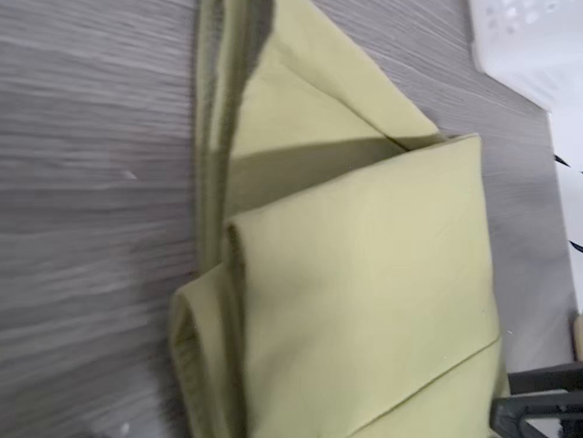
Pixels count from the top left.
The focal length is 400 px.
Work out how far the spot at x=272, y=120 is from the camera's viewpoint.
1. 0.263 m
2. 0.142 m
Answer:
2
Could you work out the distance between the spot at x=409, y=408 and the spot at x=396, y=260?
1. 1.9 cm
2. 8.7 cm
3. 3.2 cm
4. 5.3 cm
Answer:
4
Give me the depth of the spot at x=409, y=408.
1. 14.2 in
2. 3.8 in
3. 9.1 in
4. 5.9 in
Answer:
4
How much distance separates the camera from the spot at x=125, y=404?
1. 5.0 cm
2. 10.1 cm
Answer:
2
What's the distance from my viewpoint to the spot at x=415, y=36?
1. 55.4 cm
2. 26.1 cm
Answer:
2
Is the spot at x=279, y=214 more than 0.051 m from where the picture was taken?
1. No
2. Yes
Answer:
2
